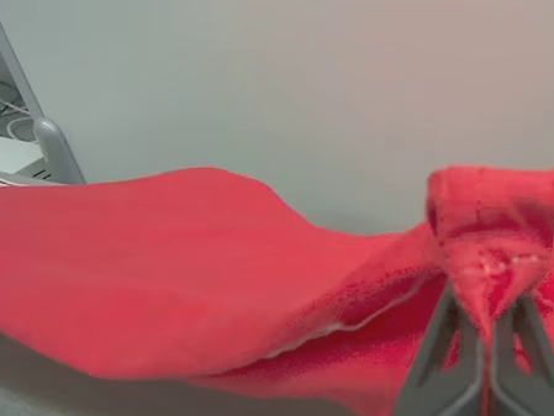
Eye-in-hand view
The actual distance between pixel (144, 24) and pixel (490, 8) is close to 337 mm.
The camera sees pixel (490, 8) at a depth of 393 mm.
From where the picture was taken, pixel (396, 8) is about 437 mm away.
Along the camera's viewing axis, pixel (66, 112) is 782 mm out.
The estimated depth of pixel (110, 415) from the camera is 243 mm.
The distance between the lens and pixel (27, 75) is 784 mm.
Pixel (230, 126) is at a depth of 620 mm.
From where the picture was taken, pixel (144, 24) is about 613 mm away.
